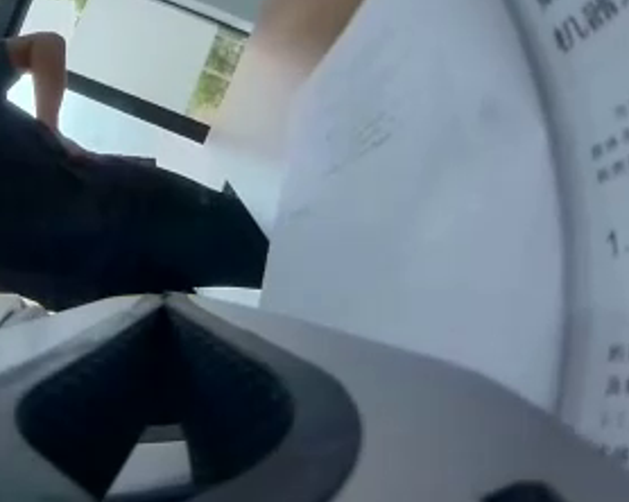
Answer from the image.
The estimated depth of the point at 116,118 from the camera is 240.8 cm.
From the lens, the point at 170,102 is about 256.8 cm away.
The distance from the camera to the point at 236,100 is 55.8 cm.
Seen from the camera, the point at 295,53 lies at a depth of 33.2 cm.
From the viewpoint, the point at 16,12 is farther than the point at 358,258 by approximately 149.0 cm.
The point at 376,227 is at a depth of 15.6 cm.
